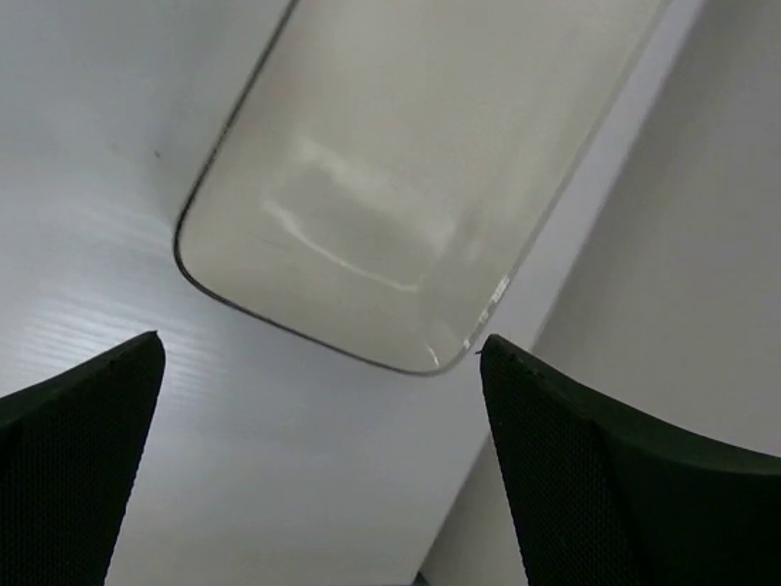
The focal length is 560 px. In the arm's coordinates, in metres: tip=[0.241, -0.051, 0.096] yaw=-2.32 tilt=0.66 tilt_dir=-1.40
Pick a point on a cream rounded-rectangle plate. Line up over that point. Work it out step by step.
Cream rounded-rectangle plate: at (437, 79)
Where the gripper would land: (233, 247)
Gap right in the picture ≈ 0.095 m
Gap up in the picture ≈ 0.064 m
Picture right, in the arm's axes = (cos(yaw), sin(yaw)) = (cos(-2.32), sin(-2.32)) = (-0.681, -0.732)
Picture up, in the arm's axes = (-sin(yaw), cos(yaw)) = (0.732, -0.681)
Move = gap right × picture right + gap up × picture up = 0.095 × (-0.681, -0.732) + 0.064 × (0.732, -0.681) = (-0.018, -0.113) m
New position = tip + move = (0.241, -0.051) + (-0.018, -0.113) = (0.223, -0.164) m
Distance to move = √((-0.018)² + (-0.113)²) = 0.114 m
Already lined up (within 0.02 m)? 0.114 ≥ 0.02, so no
